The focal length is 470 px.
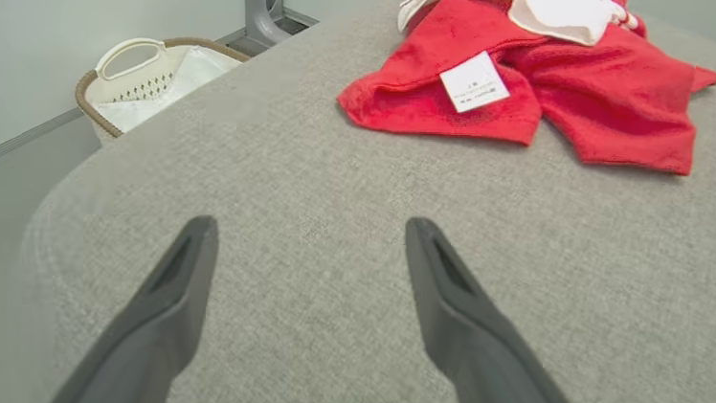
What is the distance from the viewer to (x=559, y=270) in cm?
20.8

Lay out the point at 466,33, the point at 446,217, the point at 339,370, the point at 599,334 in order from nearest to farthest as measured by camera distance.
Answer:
the point at 339,370
the point at 599,334
the point at 446,217
the point at 466,33

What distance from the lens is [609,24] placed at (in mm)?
272

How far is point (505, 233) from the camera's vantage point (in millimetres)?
218

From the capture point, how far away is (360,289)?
0.617 ft

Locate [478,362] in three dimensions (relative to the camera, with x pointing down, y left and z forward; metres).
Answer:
(0.025, -0.019, 0.076)

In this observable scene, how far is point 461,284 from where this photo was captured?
89 millimetres

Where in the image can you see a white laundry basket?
(145, 73)

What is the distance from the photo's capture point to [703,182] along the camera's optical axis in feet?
0.847

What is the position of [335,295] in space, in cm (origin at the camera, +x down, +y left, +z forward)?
(3.7, 0.8, 18.5)

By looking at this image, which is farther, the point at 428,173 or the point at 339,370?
the point at 428,173

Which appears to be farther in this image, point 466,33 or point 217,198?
point 466,33

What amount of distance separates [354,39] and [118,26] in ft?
1.496

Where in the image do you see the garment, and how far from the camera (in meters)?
(576, 89), 0.257 meters

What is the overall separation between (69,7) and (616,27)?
0.588m

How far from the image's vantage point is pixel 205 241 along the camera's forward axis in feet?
0.296

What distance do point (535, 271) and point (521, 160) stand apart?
0.071 m

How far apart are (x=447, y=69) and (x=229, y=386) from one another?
18.6 centimetres

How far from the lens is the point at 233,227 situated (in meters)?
0.198
